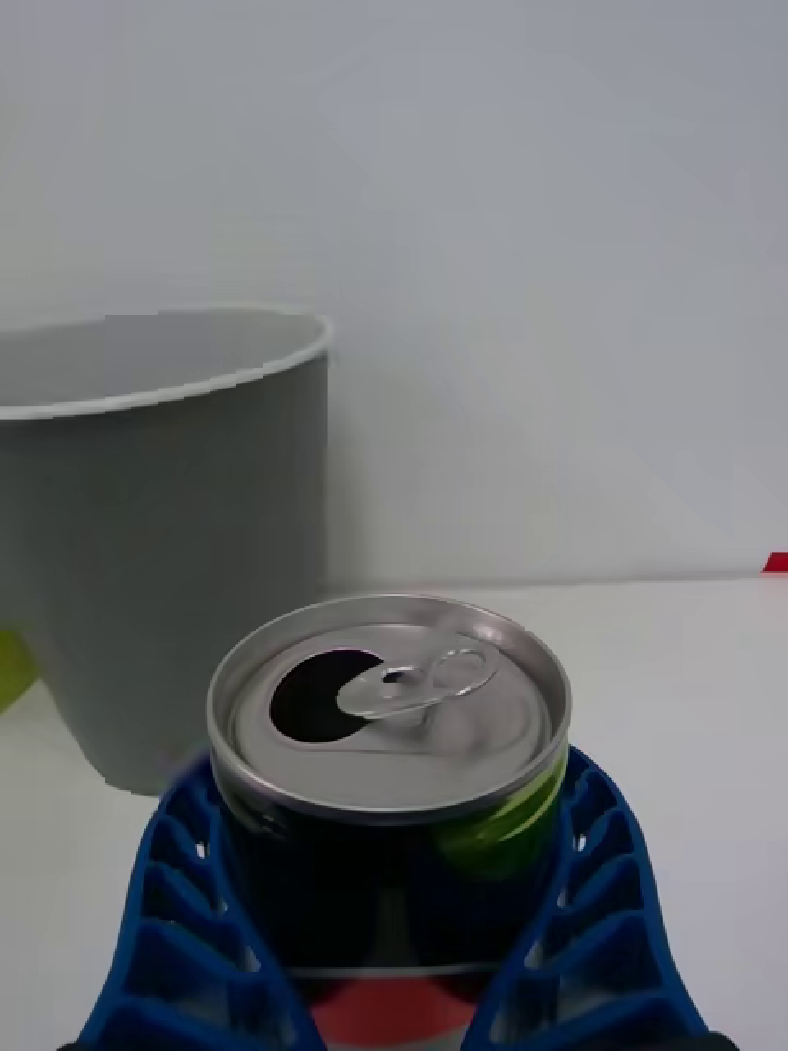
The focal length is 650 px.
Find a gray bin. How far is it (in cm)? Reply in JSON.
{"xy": [140, 504], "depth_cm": 25.4}
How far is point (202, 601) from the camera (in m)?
0.292
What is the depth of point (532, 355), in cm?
42.6
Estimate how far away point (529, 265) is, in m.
0.399
